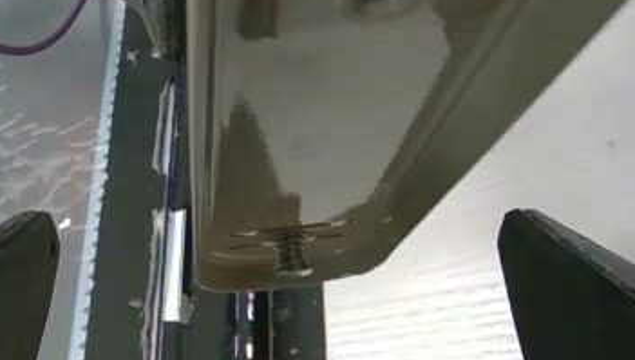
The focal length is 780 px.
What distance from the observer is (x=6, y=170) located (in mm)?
569

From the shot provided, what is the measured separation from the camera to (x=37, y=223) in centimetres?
13.7

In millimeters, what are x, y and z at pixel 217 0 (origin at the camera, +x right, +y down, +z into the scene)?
(-8, -14, 62)

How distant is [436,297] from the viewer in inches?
14.68

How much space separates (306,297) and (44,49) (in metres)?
0.34

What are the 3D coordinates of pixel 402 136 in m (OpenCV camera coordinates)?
(0.010, -0.005, 0.090)

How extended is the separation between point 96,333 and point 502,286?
0.24 m

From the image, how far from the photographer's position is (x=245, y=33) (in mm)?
66

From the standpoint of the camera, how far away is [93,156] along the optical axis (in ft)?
1.73

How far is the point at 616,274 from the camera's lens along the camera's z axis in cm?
11.0

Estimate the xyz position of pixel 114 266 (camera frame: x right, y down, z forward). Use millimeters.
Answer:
(-123, 52, 473)

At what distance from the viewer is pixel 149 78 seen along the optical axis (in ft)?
1.75

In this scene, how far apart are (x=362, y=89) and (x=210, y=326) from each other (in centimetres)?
36.3

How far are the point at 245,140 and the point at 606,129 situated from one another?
314mm

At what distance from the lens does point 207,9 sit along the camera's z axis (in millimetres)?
63

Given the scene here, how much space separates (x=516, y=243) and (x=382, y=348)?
24.3 cm

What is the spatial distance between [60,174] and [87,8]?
154 mm

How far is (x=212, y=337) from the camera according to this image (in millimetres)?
421
